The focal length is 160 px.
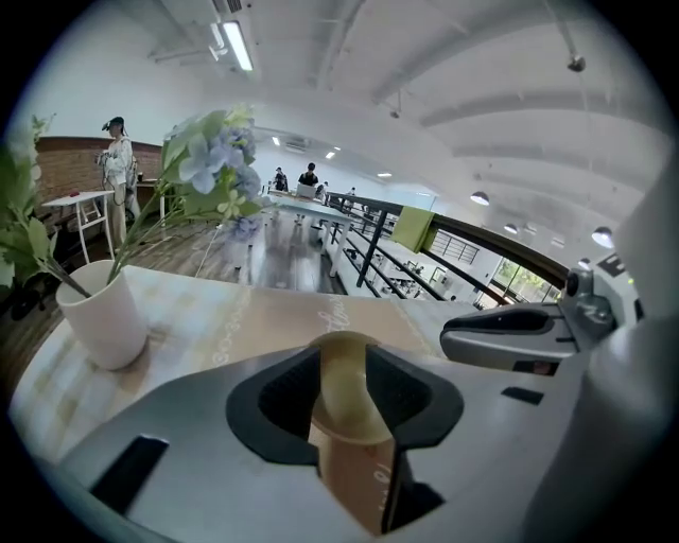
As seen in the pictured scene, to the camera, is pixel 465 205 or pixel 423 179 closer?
pixel 423 179

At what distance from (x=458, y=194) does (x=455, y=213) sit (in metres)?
0.647

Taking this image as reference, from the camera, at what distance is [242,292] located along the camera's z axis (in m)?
0.243

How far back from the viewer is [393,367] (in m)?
0.066

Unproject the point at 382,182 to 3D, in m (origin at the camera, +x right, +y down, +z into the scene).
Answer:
(1.306, -2.745, 4.666)

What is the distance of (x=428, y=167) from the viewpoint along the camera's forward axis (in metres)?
3.523

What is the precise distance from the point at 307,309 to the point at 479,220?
677.5 centimetres

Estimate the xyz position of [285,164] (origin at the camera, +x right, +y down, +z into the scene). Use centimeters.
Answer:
(-172.0, -322.9, 430.8)

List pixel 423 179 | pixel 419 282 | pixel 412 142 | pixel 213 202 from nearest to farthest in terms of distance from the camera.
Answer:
pixel 213 202 → pixel 419 282 → pixel 412 142 → pixel 423 179

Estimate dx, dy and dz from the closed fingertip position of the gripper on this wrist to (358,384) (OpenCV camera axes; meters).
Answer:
(0.011, 0.081, 0.051)

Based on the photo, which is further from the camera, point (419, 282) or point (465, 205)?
point (465, 205)

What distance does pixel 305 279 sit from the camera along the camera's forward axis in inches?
67.22

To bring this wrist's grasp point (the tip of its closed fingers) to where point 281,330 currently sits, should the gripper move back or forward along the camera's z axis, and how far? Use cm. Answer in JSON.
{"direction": "forward", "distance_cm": 9.5}

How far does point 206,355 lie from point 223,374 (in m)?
0.136

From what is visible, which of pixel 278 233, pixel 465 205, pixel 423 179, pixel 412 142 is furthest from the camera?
pixel 465 205

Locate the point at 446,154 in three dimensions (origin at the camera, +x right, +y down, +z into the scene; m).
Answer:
(2.816, -3.092, 3.303)

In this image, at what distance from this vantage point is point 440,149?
321.7cm

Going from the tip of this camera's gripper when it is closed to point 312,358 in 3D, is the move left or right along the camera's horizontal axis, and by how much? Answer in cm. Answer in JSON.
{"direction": "left", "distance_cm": 2.5}

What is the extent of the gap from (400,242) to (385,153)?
347.4 centimetres

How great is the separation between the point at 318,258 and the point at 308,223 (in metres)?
1.990

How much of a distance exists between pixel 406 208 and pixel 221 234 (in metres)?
2.487

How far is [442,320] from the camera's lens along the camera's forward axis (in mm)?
339

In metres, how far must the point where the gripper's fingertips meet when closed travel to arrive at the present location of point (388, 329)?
0.185

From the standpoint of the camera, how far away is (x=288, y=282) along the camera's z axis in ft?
5.120

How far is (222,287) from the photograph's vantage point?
235mm

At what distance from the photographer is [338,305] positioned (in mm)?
292

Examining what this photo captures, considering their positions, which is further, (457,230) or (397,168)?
(397,168)
